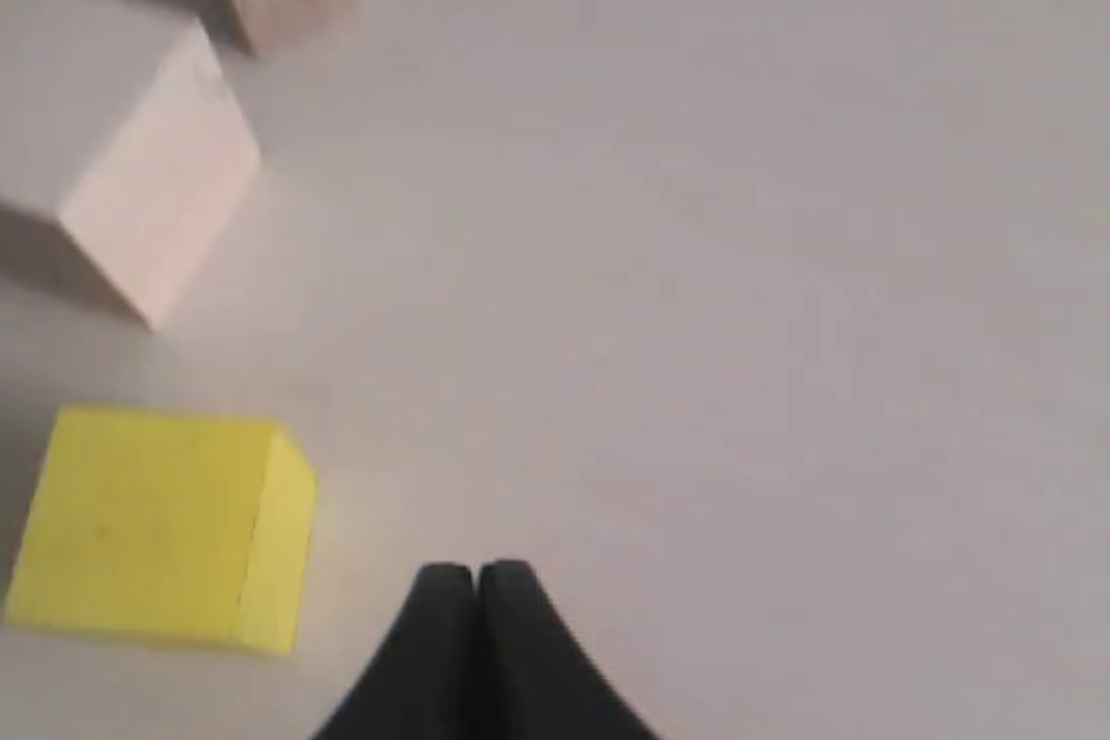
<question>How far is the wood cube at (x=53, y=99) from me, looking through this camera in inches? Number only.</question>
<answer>11.6</answer>
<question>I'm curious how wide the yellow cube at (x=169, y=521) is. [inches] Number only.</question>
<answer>3.1</answer>
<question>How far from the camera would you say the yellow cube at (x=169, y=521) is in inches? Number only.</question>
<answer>10.1</answer>
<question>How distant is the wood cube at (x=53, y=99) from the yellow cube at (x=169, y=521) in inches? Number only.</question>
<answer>5.2</answer>
